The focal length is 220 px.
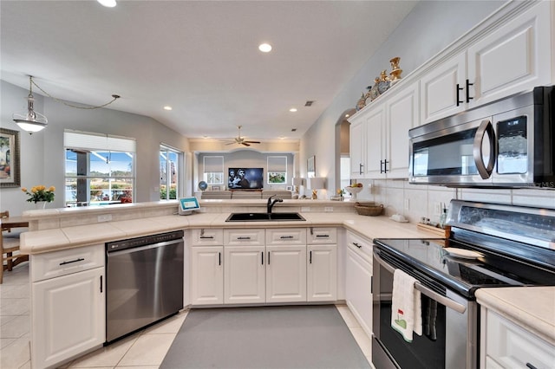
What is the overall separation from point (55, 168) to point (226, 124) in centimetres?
388

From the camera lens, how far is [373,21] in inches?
89.2

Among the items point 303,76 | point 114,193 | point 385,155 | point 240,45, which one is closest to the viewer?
point 385,155

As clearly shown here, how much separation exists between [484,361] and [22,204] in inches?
231

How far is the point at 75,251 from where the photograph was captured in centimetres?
162

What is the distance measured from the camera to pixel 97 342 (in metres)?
1.71

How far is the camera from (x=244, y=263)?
7.48 feet

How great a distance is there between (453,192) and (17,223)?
16.2ft

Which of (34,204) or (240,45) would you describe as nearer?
(240,45)

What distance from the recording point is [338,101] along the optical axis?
4.17 metres

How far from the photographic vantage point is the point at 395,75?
1.99 metres

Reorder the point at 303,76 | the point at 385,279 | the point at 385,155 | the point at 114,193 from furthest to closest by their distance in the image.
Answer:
the point at 114,193 → the point at 303,76 → the point at 385,155 → the point at 385,279

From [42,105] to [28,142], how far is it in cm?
79

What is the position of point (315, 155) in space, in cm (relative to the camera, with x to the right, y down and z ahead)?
(105, -81, 619)

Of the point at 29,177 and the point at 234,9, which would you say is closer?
the point at 234,9

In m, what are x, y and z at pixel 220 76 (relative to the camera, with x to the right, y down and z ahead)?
(-0.88, -1.67, 3.45)

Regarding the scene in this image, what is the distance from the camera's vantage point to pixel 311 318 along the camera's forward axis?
2.21 metres

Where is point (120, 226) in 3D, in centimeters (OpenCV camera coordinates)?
(-147, 40, 210)

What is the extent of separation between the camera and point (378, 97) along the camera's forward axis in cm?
207

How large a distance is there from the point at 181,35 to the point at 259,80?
1.37 m

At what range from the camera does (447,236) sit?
152 centimetres

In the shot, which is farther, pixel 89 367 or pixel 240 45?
pixel 240 45

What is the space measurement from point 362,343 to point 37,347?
2.33 m
